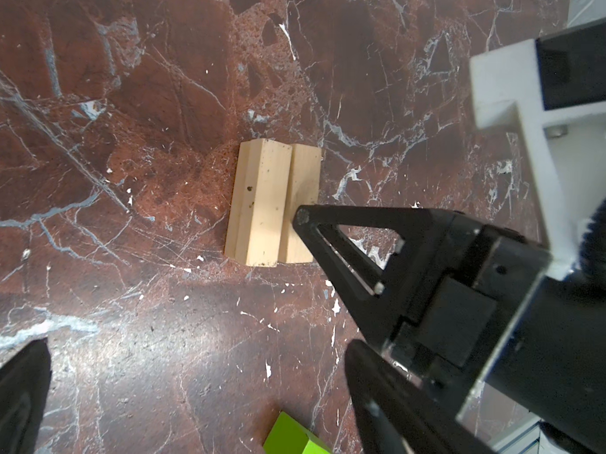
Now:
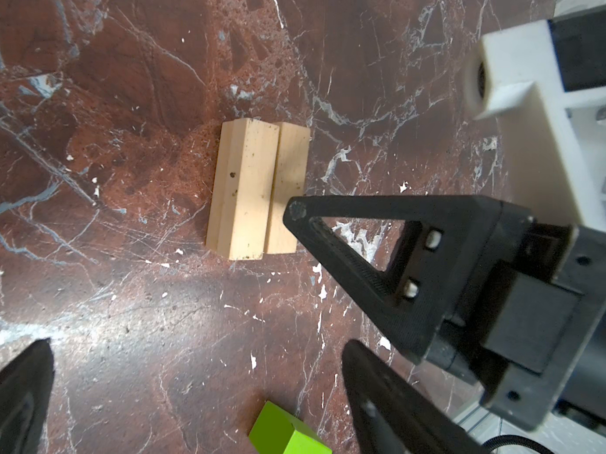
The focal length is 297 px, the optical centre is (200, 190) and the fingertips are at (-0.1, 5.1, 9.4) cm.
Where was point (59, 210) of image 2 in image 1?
[98, 216]
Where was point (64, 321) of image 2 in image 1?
[98, 315]
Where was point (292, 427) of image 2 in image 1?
[306, 438]
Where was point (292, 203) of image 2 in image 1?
[299, 210]
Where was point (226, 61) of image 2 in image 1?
[244, 89]
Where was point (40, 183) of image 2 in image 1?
[84, 192]
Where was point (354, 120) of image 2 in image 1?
[363, 142]
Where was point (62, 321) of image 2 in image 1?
[96, 315]
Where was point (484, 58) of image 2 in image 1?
[470, 80]
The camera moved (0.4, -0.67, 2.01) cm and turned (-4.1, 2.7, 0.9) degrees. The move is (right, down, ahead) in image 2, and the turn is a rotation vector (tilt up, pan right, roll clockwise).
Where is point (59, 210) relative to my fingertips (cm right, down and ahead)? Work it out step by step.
In image 1: (98, 216)
Lens distortion: small
Corrected for the turn = (98, 216) rotated by (4.1, -2.7, -0.9) degrees = (83, 197)
Disparity in x = 83 - 59 = 24 px
Pixels from centre = 83 - 200 = -117 px
Depth = (focal length * move right - pixels from centre * move ahead) / disparity = (297 * 0.4 - (-117) * 2.01) / 24 = (118.8 - (-235.17)) / 24 = 353.97 / 24 = 14.7 cm
Right of the camera = (x - centre x) * depth / focal length = (59 - 200) * 14.7 / 297 = -7.0 cm
Down from the camera = (y - centre y) * depth / focal length = (210 - 190) * 14.7 / 297 = 1.0 cm
Offset = (right, down, depth) - fingertips = (-7.0, 1.0, 14.7) - (-0.1, 5.1, 9.4) = (-6.9, -4.1, 5.3) cm
Is that point where the fingertips would close? no
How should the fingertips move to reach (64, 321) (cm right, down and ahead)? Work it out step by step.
In image 1: (98, 315)
Lens distortion: small
Corrected for the turn = (98, 315) rotated by (4.1, -2.7, -0.9) degrees = (87, 294)
Disparity in y = 294 - 321 = -27 px
Pixels from centre = 294 - 190 = 104 px
Depth = (focal length * move down - pixels from centre * move ahead) / disparity = (297 * (-0.67) - 104 * 2.01) / (-27) = (-198.99 - 209.04) / (-27) = -408.03 / (-27) = 15.1 cm
Right of the camera ~ -6.9 cm
Down from the camera ~ 6.2 cm
Offset = (right, down, depth) - fingertips = (-6.9, 6.2, 15.1) - (-0.1, 5.1, 9.4) = (-6.8, 1.1, 5.7) cm
Is that point where the fingertips would close? no
